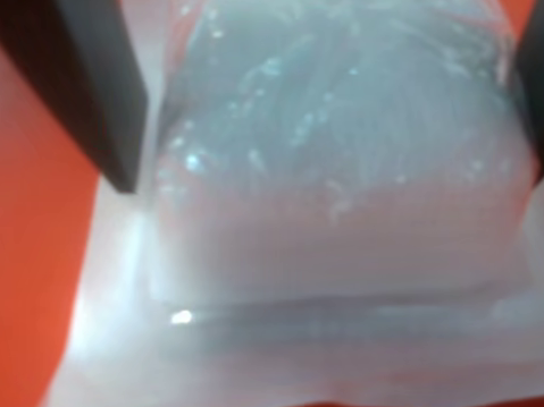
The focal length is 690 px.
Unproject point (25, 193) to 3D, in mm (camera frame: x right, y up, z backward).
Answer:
(-43, 2, -125)

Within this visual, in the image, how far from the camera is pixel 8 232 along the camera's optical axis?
120 mm

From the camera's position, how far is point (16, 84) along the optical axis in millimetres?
143

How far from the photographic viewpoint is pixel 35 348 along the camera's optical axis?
10.7cm

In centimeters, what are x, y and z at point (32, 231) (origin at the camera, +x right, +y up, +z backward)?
(-4.0, -0.5, -12.0)

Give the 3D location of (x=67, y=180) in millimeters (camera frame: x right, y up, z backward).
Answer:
(-37, 4, -127)

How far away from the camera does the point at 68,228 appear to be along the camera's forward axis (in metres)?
0.120

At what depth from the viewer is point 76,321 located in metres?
0.106

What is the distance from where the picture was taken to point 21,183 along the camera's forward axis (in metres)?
0.127

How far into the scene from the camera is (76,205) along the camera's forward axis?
12.3cm

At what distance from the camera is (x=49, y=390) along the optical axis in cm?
10.4

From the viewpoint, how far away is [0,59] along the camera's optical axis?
0.484 feet
